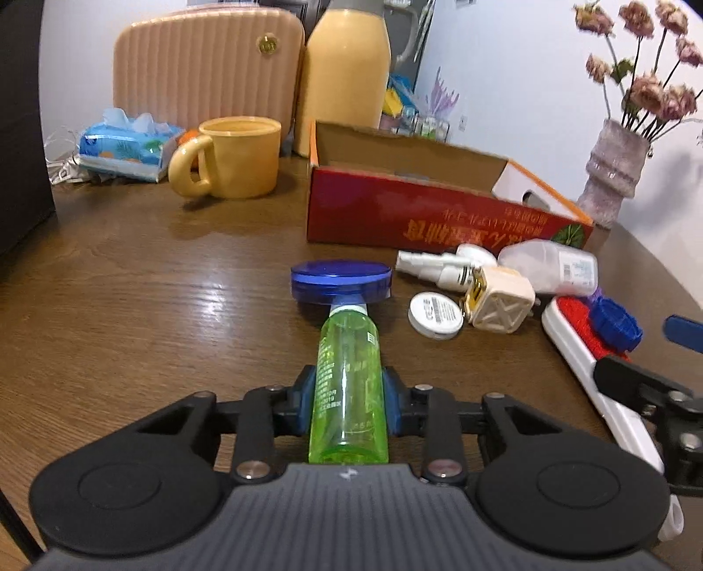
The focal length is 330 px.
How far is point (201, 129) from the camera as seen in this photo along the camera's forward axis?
29.6 cm

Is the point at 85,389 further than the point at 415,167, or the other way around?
the point at 415,167

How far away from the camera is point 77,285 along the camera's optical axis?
19.7 centimetres

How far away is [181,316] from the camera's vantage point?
0.198 meters

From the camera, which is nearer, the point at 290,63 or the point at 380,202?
the point at 380,202

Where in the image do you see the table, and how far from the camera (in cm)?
(154, 308), 19.8 cm

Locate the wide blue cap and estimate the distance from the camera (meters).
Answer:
(341, 281), 0.194 meters

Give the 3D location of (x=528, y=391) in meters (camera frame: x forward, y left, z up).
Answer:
(0.194, -0.122, -0.067)

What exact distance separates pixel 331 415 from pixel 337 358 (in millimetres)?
30

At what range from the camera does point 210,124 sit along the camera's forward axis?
0.326m

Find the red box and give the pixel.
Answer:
(396, 210)

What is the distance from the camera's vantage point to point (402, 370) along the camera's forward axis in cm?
19.5

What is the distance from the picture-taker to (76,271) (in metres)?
0.207

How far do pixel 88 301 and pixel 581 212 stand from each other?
51.1cm

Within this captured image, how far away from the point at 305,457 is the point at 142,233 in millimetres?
253

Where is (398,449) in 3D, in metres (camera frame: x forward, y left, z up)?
(0.153, -0.024, -0.080)

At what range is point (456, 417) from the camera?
0.082 m

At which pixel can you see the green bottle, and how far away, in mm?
[349, 377], 127 mm

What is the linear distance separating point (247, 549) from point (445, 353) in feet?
0.631

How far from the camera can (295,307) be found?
0.223 metres

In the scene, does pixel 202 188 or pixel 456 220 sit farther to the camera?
pixel 202 188
